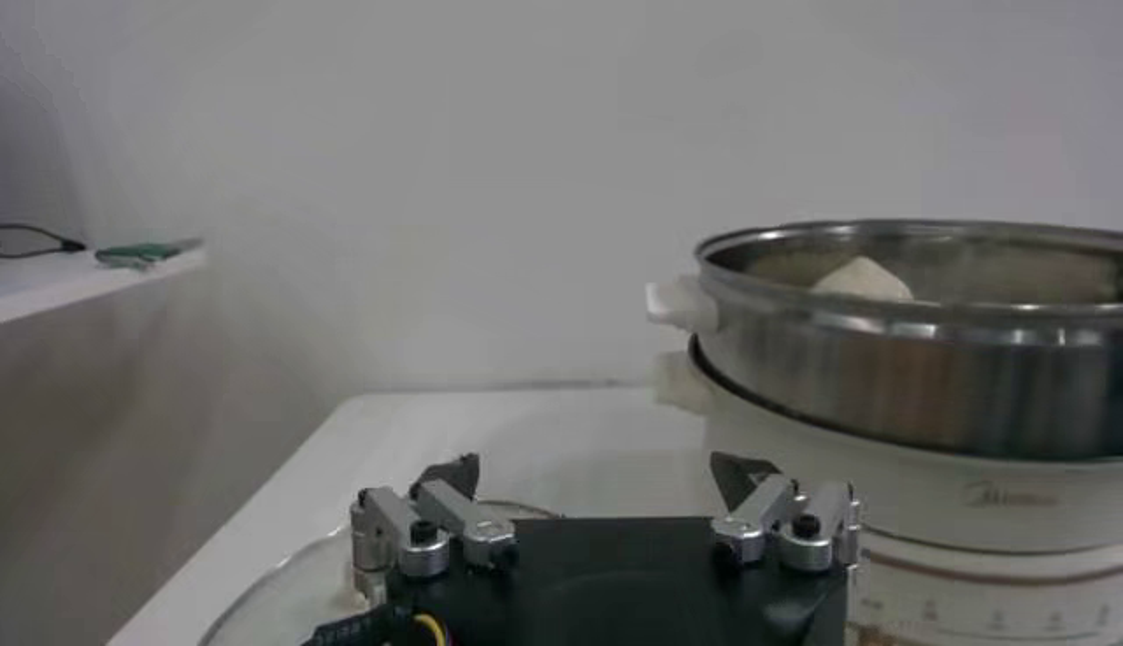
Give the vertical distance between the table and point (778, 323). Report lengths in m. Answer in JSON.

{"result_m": 0.204}

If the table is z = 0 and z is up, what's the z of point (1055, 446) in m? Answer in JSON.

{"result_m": 0.162}

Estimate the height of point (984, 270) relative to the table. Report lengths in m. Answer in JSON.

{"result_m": 0.192}

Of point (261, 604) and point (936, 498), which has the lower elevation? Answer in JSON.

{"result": "point (261, 604)"}

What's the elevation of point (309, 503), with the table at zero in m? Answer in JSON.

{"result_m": 0.000}

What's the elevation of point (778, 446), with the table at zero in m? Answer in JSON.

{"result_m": 0.130}

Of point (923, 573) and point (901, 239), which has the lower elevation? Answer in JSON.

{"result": "point (923, 573)"}

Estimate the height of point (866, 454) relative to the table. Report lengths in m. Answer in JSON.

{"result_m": 0.143}

